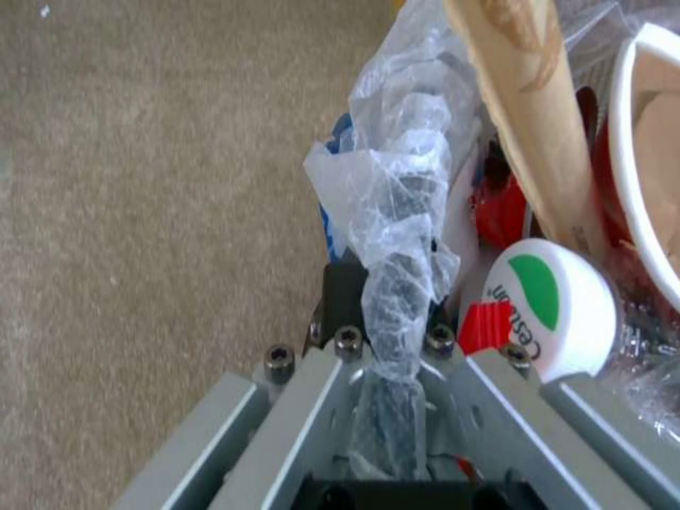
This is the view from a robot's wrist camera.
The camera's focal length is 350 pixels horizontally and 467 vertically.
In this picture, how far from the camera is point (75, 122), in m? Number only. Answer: 0.393
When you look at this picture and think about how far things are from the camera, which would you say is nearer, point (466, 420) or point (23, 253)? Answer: point (466, 420)
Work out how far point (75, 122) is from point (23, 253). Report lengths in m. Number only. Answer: 0.124
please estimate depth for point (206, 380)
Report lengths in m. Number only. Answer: 0.356
